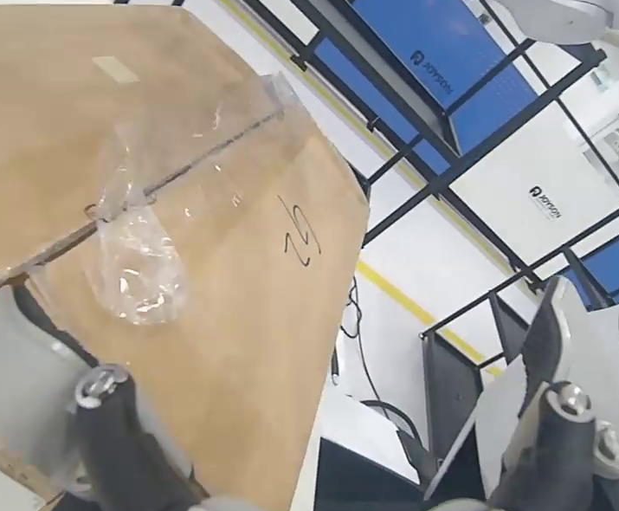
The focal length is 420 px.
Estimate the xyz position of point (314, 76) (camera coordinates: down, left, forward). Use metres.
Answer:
(-1.269, -0.037, 2.958)

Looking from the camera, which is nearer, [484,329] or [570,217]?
[484,329]

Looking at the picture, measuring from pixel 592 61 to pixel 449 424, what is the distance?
4.249 ft

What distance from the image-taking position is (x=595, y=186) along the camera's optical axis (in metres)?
3.065

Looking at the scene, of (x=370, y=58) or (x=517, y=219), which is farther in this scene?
(x=517, y=219)

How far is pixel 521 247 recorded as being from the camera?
3499 millimetres

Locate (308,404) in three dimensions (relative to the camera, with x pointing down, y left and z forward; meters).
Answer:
(0.071, 0.000, 0.196)

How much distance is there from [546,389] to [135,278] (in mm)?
140

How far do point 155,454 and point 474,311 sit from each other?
2561 millimetres

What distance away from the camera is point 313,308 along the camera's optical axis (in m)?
0.239

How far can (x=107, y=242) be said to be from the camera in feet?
0.524

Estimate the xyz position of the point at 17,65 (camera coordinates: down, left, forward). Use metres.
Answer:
(-0.082, 0.126, 0.183)

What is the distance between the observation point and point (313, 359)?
21.6cm

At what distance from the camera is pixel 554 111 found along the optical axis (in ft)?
9.267

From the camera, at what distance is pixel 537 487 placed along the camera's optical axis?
0.063 metres

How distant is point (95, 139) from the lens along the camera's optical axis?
7.40 inches

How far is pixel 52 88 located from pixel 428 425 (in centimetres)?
161.4

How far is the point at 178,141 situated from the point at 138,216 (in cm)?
7.0

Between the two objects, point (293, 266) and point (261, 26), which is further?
point (261, 26)

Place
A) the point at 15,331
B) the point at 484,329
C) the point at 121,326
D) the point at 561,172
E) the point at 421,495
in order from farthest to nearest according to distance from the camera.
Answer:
1. the point at 561,172
2. the point at 484,329
3. the point at 421,495
4. the point at 121,326
5. the point at 15,331

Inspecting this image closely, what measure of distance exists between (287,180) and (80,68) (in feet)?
0.442

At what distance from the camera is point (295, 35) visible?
276.7 cm

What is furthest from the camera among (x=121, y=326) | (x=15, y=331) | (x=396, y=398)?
(x=396, y=398)
